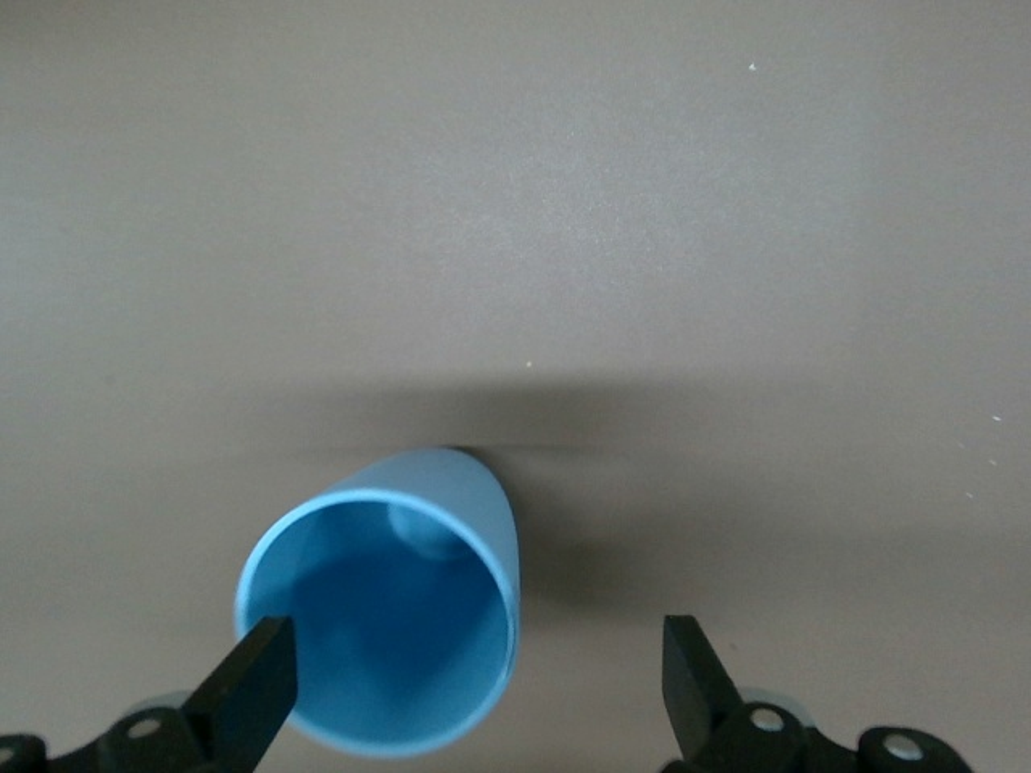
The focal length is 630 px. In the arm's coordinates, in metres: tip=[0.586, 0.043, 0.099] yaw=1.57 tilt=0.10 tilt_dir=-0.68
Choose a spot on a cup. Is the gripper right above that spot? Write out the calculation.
Cup: at (387, 620)
Going straight down, the gripper lands at: (504, 527)
Offset right in the image: about -0.044 m
Offset up in the image: about -0.033 m
Image right, in the arm's axes = (cos(yaw), sin(yaw)) = (cos(1.57), sin(1.57)) = (0.001, 1.000)
Image up, in the arm's axes = (-sin(yaw), cos(yaw)) = (-1.000, 0.001)
Move = offset right * image right + offset up * image up = -0.044 * (0.001, 1.000) + (-0.033) * (-1.000, 0.001) = (0.033, -0.044) m
New position = tip + move = (0.586, 0.043) + (0.033, -0.044) = (0.619, -0.001) m
Distance to move = sqrt(0.033^2 + (-0.044)^2) = 0.055 m
Lined up (within 0.02 m)? 0.055 >= 0.02, so no
